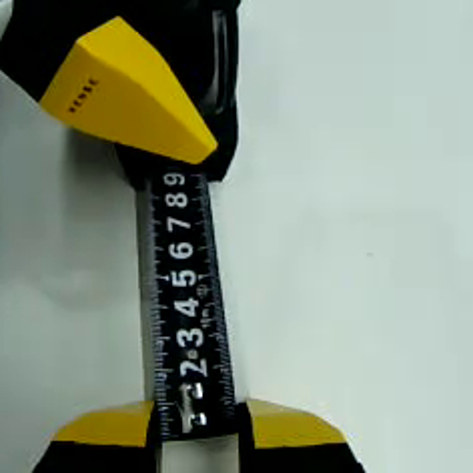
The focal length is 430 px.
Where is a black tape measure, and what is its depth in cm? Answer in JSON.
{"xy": [195, 397], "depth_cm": 11.3}
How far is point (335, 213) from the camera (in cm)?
15.9
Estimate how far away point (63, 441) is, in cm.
8.0
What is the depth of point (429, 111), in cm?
18.6
